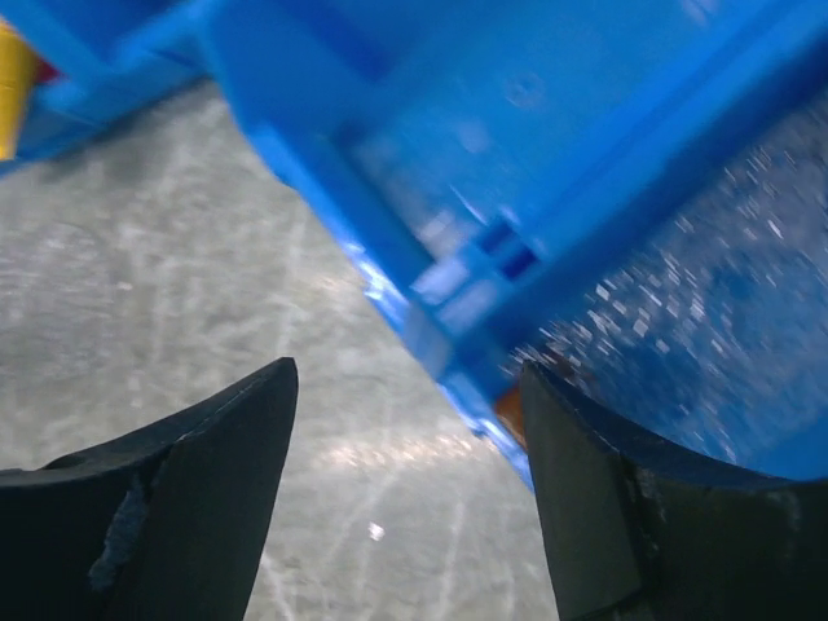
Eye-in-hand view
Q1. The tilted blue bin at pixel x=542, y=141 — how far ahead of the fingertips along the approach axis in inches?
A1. 5.6 inches.

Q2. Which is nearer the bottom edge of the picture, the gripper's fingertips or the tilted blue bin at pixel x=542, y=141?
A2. The gripper's fingertips are closer to the bottom edge than the tilted blue bin at pixel x=542, y=141.

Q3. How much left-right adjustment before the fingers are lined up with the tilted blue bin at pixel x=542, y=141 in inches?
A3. About 2.5 inches to the right.

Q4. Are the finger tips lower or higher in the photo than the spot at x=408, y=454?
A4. The finger tips are higher in the photo.

